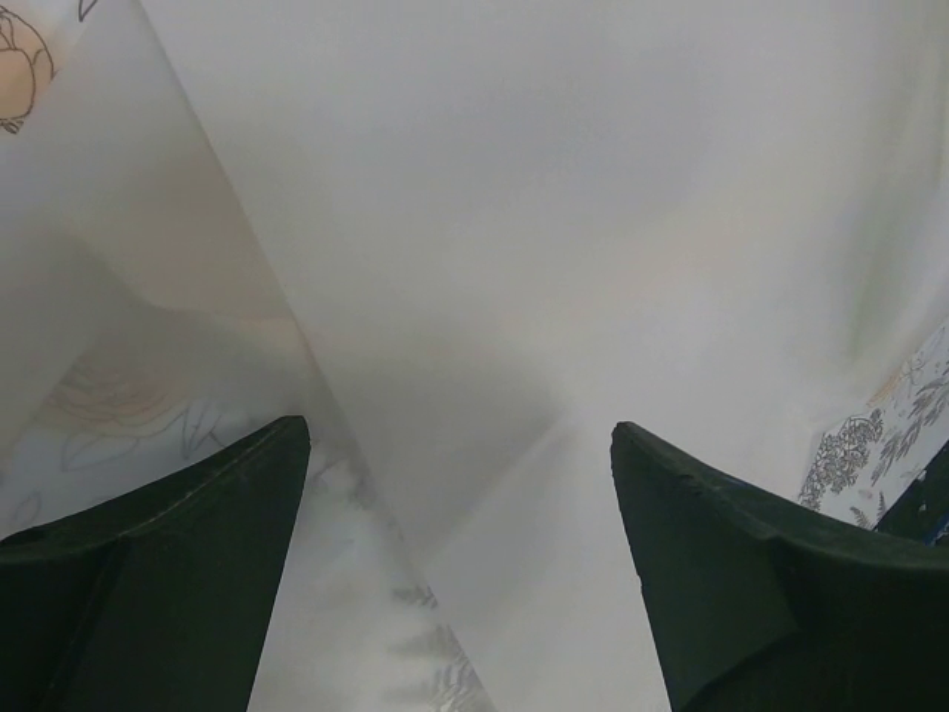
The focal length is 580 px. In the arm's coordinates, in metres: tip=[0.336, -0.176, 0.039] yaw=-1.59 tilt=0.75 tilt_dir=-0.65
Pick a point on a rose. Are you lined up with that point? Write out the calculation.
Rose: pixel (24, 52)
Where the gripper would land if it went straight down: (423, 405)
Offset right in the picture ≈ -0.080 m
Offset up in the picture ≈ 0.084 m
Picture right, in the arm's axes = (cos(yaw), sin(yaw)) = (cos(-1.59), sin(-1.59)) = (-0.019, -1.000)
Picture up, in the arm's axes = (-sin(yaw), cos(yaw)) = (1.000, -0.019)
Move = offset right · picture right + offset up · picture up = -0.080 · (-0.019, -1.000) + 0.084 · (1.000, -0.019) = (0.086, 0.078) m
Target = tip + move = (0.336, -0.176) + (0.086, 0.078) = (0.422, -0.098) m
Length of the move = √(0.086² + 0.078²) = 0.116 m
Lined up (within 0.02 m)? 0.116 ≥ 0.02, so no
